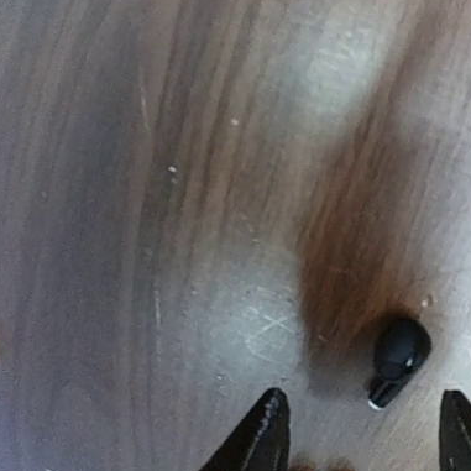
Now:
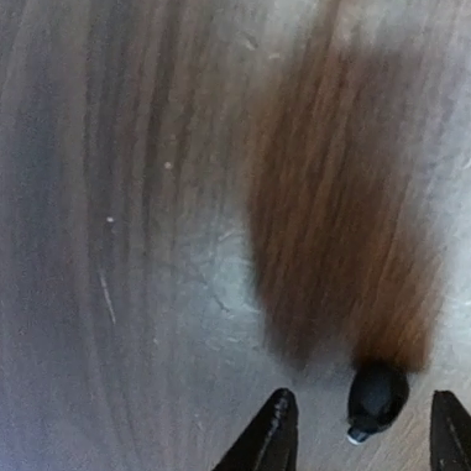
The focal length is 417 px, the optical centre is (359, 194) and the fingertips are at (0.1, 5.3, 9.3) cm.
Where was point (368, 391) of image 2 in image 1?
[393, 344]
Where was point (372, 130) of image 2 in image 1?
[410, 102]
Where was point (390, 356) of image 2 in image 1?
[414, 313]
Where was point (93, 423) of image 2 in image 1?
[107, 387]
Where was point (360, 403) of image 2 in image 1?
[385, 359]
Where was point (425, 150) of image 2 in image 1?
[452, 120]
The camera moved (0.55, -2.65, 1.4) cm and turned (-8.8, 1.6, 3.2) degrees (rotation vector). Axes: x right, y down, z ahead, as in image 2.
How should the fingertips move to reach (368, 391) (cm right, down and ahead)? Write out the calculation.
Same point in image 1: (393, 344)
Lens distortion: significant, but it mostly cancels in the depth
Without the rotation = (393, 344) rotated by (8.8, -1.6, -3.2) degrees = (386, 273)
Disparity in y = 273 - 391 = -118 px
Pixels from centre = 273 - 194 = 79 px
Depth = (focal length * move down - pixels from centre * move ahead) / disparity = (417 * (-2.65) - 79 * 1.4) / (-118) = (-1105.05 - 110.6) / (-118) = -1215.65 / (-118) = 10.3 cm
Right of the camera ~ 0.2 cm
Down from the camera ~ 5.3 cm
From the fingertips = (right, down, depth) - fingertips = (0.2, 5.3, 10.3) - (0.1, 5.3, 9.3) = (0.1, 0.0, 1.0) cm
Would closing now pinch that exact spot? maybe
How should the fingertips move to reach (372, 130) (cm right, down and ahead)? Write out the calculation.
Same point in image 1: (410, 102)
Lens distortion: small
Without the rotation = (410, 102) rotated by (8.8, -1.6, -3.2) degrees = (393, 30)
Disparity in y = 30 - 130 = -100 px
Pixels from centre = 30 - 194 = -164 px
Depth = (focal length * move down - pixels from centre * move ahead) / disparity = (417 * (-2.65) - (-164) * 1.4) / (-100) = (-1105.05 - (-229.6)) / (-100) = -875.45 / (-100) = 8.8 cm
Right of the camera = (x - centre x) * depth / focal length = (372 - 359) * 8.8 / 417 = 0.3 cm
Down from the camera = (y - centre y) * depth / focal length = (130 - 194) * 8.8 / 417 = -1.4 cm
From the fingertips = (right, down, depth) - fingertips = (0.3, -1.4, 8.8) - (0.1, 5.3, 9.3) = (0.2, -6.7, -0.5) cm
Would closing now pinch that exact spot? no
